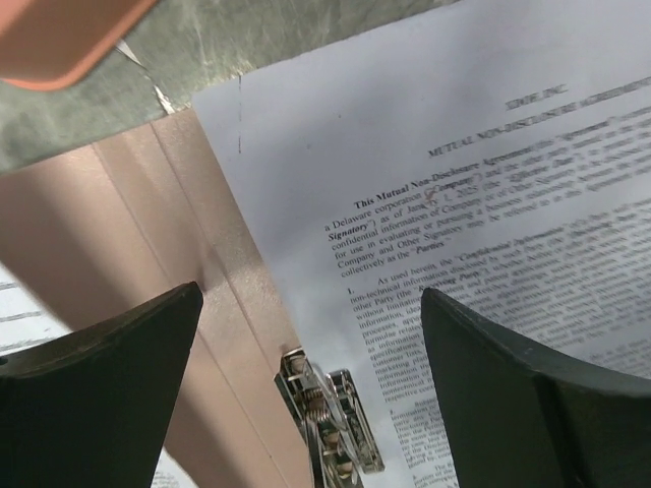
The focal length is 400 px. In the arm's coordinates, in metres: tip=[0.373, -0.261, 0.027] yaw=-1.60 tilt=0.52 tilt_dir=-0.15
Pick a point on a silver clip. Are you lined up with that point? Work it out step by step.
Silver clip: pixel (323, 404)
Going straight down, the gripper lands at: (308, 286)
Gap right in the image ≈ 0.007 m
Gap up in the image ≈ -0.060 m
Image right, in the arm's axes = (cos(yaw), sin(yaw)) = (cos(-1.60), sin(-1.60)) = (-0.029, -1.000)
Image up, in the arm's axes = (-sin(yaw), cos(yaw)) = (1.000, -0.029)
Move = gap right × image right + gap up × image up = 0.007 × (-0.029, -1.000) + (-0.060) × (1.000, -0.029) = (-0.060, -0.005) m
New position = tip + move = (0.373, -0.261) + (-0.060, -0.005) = (0.313, -0.266) m
Distance to move = √((-0.060)² + (-0.005)²) = 0.060 m
Lined up (within 0.02 m)? 0.060 ≥ 0.02, so no
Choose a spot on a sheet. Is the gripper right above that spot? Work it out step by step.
Sheet: pixel (458, 149)
Going straight down, the gripper lands at: (308, 286)
Gap right in the image ≈ 0.052 m
Gap up in the image ≈ 0.053 m
Image right, in the arm's axes = (cos(yaw), sin(yaw)) = (cos(-1.60), sin(-1.60)) = (-0.029, -1.000)
Image up, in the arm's axes = (-sin(yaw), cos(yaw)) = (1.000, -0.029)
Move = gap right × image right + gap up × image up = 0.052 × (-0.029, -1.000) + 0.053 × (1.000, -0.029) = (0.051, -0.054) m
New position = tip + move = (0.373, -0.261) + (0.051, -0.054) = (0.424, -0.315) m
Distance to move = √(0.051² + (-0.054)²) = 0.074 m
Lined up (within 0.02 m)? 0.074 ≥ 0.02, so no
